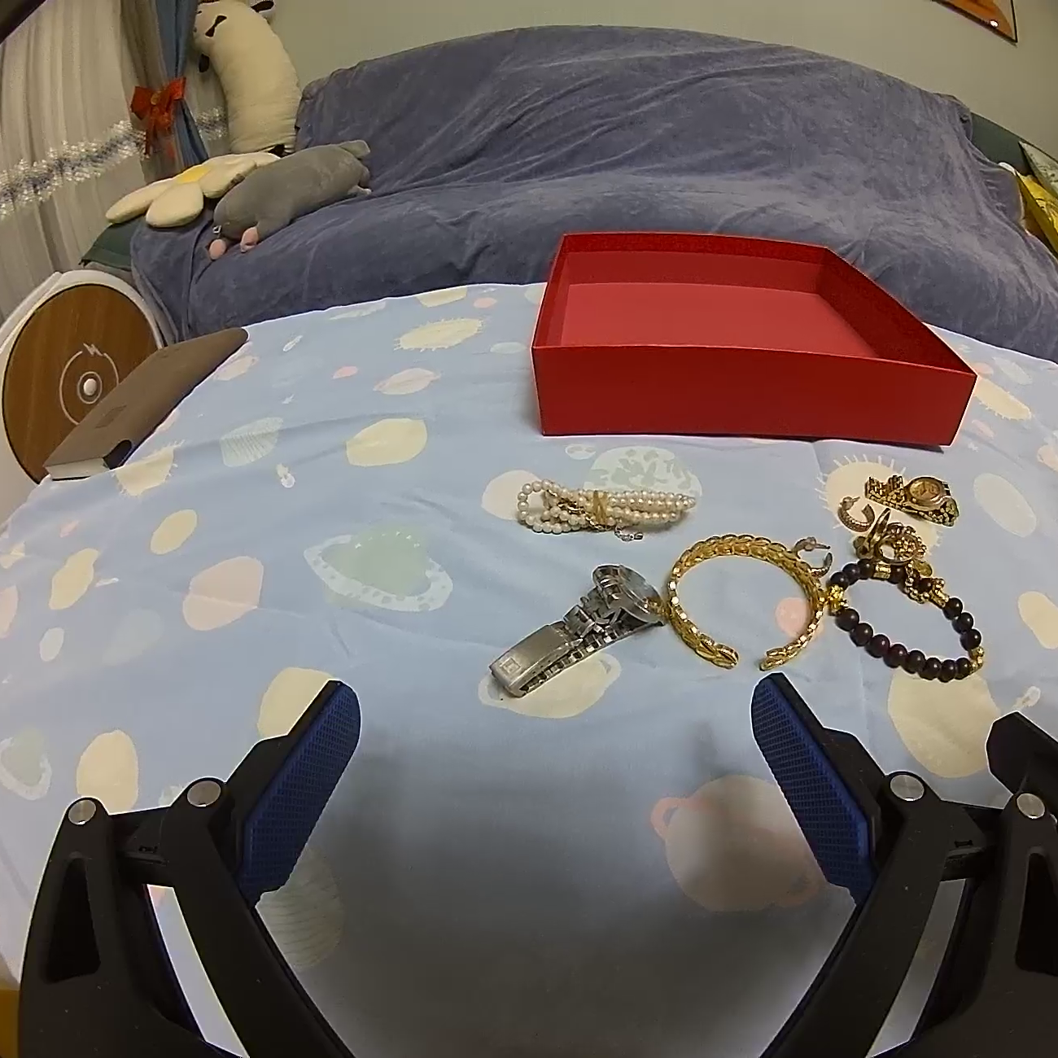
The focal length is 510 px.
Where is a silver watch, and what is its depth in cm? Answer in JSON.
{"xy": [622, 604], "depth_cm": 15.7}
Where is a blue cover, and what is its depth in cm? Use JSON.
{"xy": [513, 141], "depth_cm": 90.8}
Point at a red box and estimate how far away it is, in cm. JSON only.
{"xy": [658, 332], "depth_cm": 32.4}
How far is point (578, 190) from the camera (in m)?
0.751
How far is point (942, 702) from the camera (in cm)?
13.6
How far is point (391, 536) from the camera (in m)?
0.206
